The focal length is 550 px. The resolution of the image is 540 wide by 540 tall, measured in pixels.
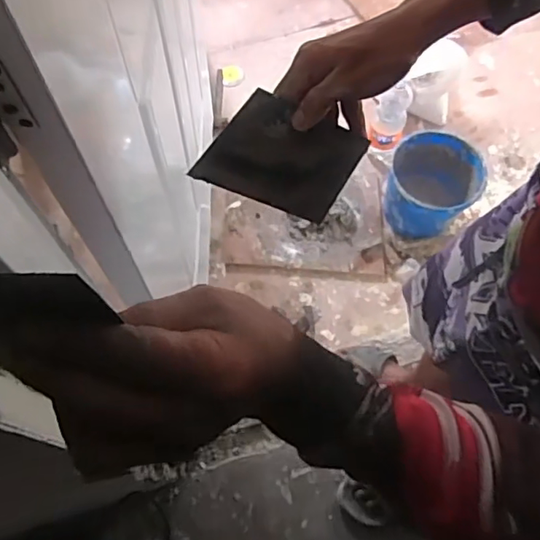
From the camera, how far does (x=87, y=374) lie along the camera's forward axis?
0.235 m

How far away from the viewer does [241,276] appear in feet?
5.488

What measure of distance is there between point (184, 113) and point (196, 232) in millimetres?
491

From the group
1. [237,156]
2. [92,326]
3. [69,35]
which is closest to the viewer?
[92,326]

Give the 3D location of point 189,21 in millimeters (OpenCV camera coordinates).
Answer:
(-288, -902, 1884)

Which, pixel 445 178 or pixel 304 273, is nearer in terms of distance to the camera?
pixel 304 273

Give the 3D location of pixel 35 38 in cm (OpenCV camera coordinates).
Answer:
(-83.0, -81.8, 179.0)

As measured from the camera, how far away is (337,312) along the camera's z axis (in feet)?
5.456

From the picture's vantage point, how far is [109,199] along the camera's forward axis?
5.532 feet

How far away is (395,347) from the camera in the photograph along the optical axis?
4.363 ft

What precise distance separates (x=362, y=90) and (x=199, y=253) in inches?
51.44

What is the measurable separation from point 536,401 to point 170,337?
38.9cm

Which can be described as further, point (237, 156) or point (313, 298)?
point (313, 298)

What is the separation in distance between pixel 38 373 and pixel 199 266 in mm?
1471

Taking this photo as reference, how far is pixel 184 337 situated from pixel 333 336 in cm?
139.4

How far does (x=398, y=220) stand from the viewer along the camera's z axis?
1670 mm

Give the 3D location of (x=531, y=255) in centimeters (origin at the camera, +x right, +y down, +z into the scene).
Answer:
(19.4, -1.3, 43.9)

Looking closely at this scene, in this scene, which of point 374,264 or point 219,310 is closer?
point 219,310

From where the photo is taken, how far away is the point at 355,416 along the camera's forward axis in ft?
1.015

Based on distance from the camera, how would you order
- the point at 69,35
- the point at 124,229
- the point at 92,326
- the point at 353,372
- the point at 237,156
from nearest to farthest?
the point at 92,326, the point at 353,372, the point at 237,156, the point at 124,229, the point at 69,35

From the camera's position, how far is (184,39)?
189.7cm

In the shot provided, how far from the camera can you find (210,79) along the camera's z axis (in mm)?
1941

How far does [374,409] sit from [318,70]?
9.78 inches
